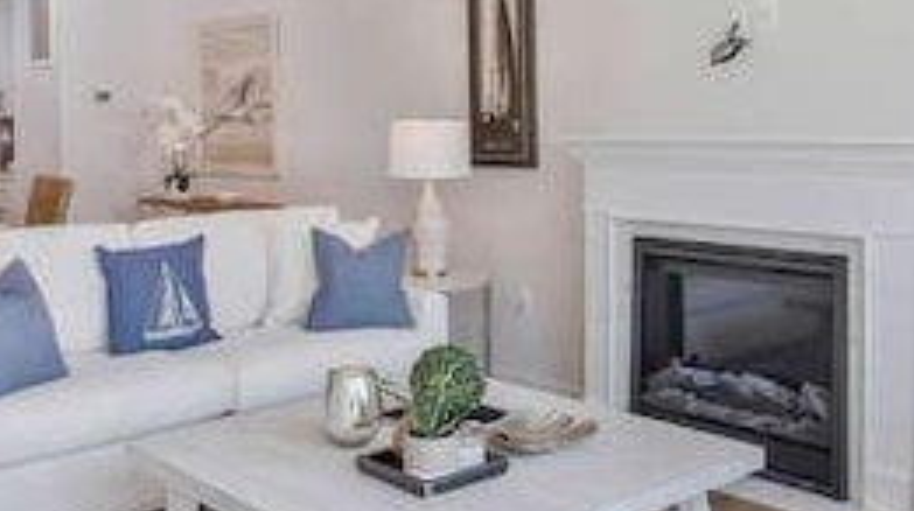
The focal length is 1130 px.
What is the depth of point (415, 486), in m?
2.66
